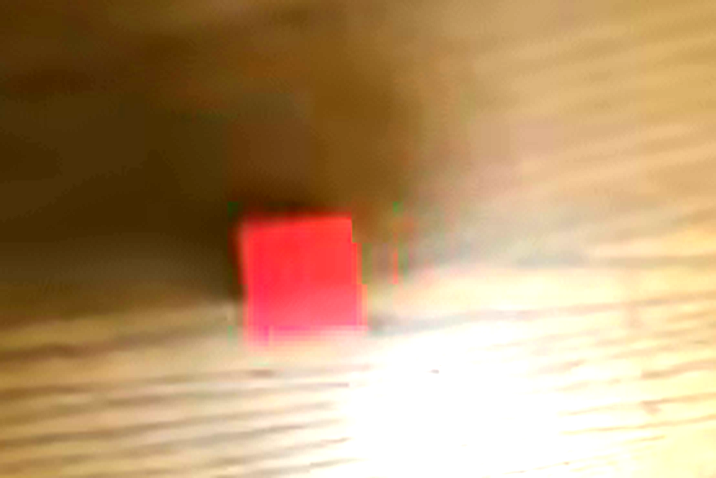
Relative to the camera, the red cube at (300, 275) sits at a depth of 211 mm.
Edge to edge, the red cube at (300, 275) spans 30 mm.
